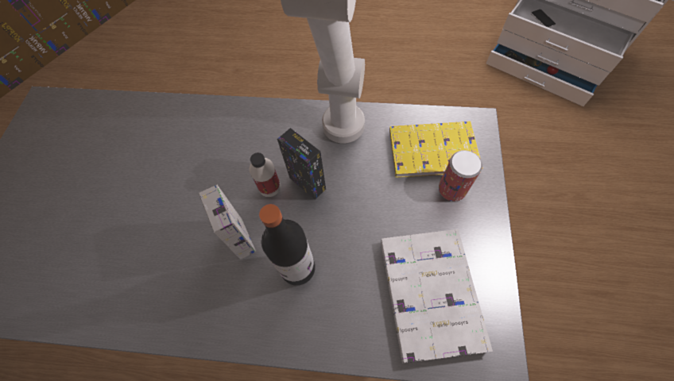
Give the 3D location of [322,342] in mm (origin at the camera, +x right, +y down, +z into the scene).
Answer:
(-29, 301, 731)

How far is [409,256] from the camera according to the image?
2.542 feet

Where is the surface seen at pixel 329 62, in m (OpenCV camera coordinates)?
(-0.014, -0.230, 0.664)

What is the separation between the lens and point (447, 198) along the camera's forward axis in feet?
2.792

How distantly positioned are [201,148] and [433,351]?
0.716 metres

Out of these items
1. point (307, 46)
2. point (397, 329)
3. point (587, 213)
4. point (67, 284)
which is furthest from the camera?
point (307, 46)

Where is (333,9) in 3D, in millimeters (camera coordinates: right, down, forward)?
(-5, -236, 482)

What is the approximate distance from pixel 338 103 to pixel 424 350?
1.776 feet

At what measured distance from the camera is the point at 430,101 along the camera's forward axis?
7.040 feet

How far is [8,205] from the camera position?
0.898m

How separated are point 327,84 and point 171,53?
2.056 meters

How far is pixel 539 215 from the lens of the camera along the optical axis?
1807 millimetres

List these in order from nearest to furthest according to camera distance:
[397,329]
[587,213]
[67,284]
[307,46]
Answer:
[397,329], [67,284], [587,213], [307,46]

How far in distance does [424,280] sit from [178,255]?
536mm

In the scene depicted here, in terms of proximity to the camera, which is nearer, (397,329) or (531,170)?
(397,329)

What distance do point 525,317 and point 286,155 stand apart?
138.5 cm

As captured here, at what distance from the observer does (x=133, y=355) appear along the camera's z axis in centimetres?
159.4

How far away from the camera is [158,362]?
5.180 feet

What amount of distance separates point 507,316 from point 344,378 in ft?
3.256

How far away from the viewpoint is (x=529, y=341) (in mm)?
1558

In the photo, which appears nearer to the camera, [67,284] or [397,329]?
[397,329]

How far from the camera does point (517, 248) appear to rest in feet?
5.701

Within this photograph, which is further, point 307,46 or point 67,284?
point 307,46
